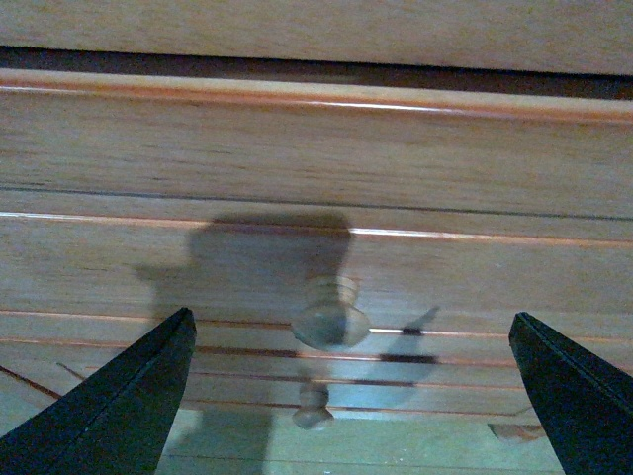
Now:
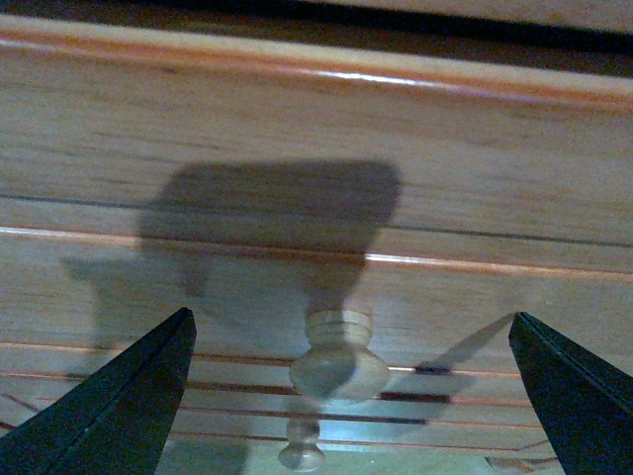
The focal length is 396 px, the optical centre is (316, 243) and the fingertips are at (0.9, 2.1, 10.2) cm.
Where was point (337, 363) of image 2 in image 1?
[326, 314]
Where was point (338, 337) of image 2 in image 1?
[329, 297]
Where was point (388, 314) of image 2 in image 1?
[370, 278]
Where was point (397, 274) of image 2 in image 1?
[372, 244]
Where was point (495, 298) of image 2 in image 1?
[452, 261]
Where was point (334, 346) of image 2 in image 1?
[325, 303]
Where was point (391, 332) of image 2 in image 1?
[376, 295]
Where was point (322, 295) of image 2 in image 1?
[315, 263]
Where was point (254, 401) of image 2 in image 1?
[271, 366]
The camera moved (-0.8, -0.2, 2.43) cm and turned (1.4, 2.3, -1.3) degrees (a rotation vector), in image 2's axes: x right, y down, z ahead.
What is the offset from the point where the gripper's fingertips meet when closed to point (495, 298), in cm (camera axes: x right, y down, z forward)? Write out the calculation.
In image 1: (452, 261)
Lens distortion: small
With the camera's turn undone = (452, 261) rotated by (-1.4, -2.3, 1.3) degrees = (434, 273)
Shift in x = 434 - 495 = -61 px
Pixels from centre = 434 - 316 = 118 px
Depth = (focal length * move right - pixels from centre * move ahead) / shift = (396 * (-0.8) - 118 * 2.43) / (-61) = (-316.8 - 286.74) / (-61) = -603.54 / (-61) = 9.9 cm
Right of the camera = (x - centre x) * depth / focal length = (495 - 316) * 9.9 / 396 = 4.5 cm
Down from the camera = (y - centre y) * depth / focal length = (298 - 243) * 9.9 / 396 = 1.4 cm
From the fingertips = (right, down, depth) - fingertips = (4.5, 1.4, 9.9) - (0.9, 2.1, 10.2) = (3.6, -0.7, -0.3) cm
Would closing now pinch that exact spot? maybe
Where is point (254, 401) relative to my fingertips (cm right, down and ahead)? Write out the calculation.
In image 1: (271, 366)
Lens distortion: small
With the camera's turn undone = (271, 366) rotated by (-1.4, -2.3, 1.3) degrees = (251, 376)
Shift in y = 376 - 401 = -25 px
Pixels from centre = 376 - 243 = 133 px
Depth = (focal length * move down - pixels from centre * move ahead) / shift = (396 * (-0.2) - 133 * 2.43) / (-25) = (-79.2 - 323.19) / (-25) = -402.39 / (-25) = 16.1 cm
Right of the camera = (x - centre x) * depth / focal length = (254 - 316) * 16.1 / 396 = -2.5 cm
Down from the camera = (y - centre y) * depth / focal length = (401 - 243) * 16.1 / 396 = 6.4 cm
From the fingertips = (right, down, depth) - fingertips = (-2.5, 6.4, 16.1) - (0.9, 2.1, 10.2) = (-3.4, 4.3, 5.9) cm
Would closing now pinch that exact spot? no
